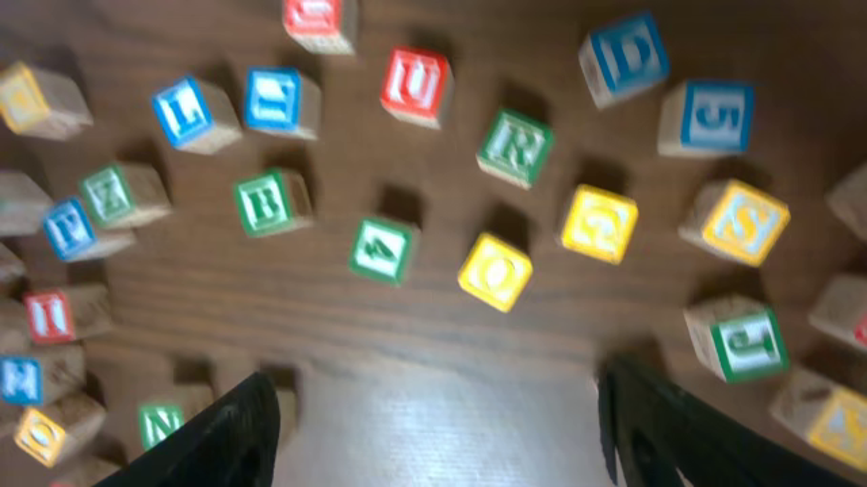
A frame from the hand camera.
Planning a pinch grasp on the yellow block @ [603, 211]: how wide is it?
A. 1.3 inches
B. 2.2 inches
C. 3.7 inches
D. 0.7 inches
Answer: A. 1.3 inches
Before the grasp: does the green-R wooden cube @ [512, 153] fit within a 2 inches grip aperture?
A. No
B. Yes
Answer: B. Yes
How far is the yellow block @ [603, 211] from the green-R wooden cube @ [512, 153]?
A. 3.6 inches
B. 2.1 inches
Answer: B. 2.1 inches
